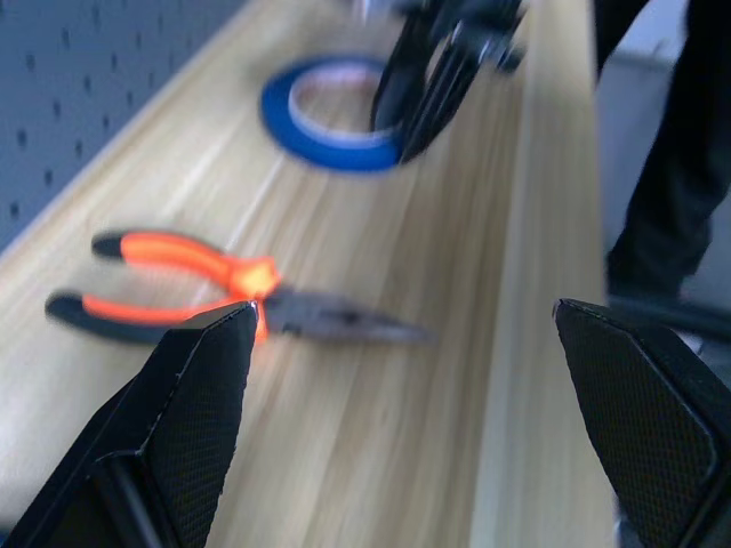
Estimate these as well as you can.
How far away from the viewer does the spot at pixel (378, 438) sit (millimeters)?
The camera is 179 millimeters from the spot at pixel (378, 438).
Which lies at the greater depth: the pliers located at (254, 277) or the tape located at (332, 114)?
The tape is the more distant one.
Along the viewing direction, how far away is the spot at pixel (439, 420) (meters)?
It's 0.19 meters away.
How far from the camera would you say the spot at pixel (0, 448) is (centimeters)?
The camera is 17 centimeters from the spot at pixel (0, 448).
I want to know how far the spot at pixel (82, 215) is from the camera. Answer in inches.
It's 9 inches away.
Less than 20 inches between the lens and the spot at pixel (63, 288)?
Yes.
